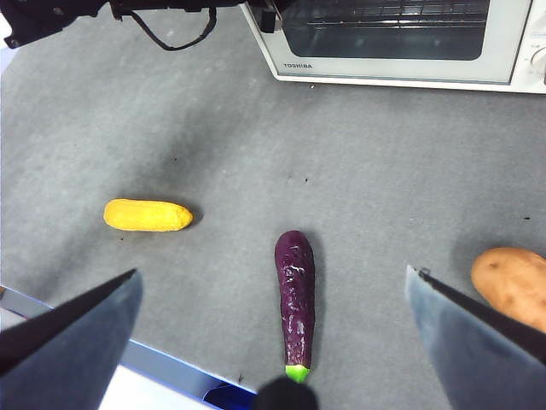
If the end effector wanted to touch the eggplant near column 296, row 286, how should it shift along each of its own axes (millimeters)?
18 mm right, 159 mm down, 236 mm forward
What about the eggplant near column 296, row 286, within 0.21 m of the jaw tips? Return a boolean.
False
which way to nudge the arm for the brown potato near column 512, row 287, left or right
Right
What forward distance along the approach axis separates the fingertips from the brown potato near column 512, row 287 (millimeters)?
169 mm
